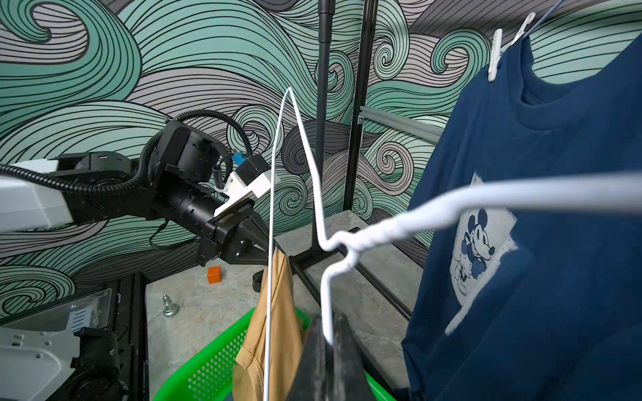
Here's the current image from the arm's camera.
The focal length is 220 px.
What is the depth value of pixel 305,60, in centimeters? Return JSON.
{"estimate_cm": 63.9}
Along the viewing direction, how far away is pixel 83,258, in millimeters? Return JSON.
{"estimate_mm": 543}
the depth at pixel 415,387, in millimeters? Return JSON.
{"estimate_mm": 443}
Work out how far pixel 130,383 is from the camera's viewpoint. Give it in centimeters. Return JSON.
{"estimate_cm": 41.8}
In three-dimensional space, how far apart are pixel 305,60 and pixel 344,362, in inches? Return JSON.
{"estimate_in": 27.8}
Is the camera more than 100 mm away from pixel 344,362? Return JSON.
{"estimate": false}
